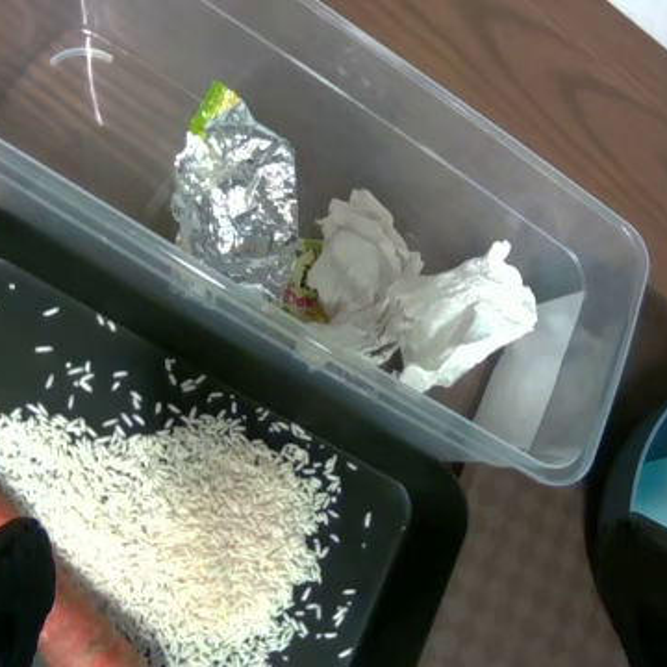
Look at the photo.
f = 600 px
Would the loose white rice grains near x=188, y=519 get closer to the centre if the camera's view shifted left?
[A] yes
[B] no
A

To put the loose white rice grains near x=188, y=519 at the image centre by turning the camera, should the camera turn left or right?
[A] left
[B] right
A

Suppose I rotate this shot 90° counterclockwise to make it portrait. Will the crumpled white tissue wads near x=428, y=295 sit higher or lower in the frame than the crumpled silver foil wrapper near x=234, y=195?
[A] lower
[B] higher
B

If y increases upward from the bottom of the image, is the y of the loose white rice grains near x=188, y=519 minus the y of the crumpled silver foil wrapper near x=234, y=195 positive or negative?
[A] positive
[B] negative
B

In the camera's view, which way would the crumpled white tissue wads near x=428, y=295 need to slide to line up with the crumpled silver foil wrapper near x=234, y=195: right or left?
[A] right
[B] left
B

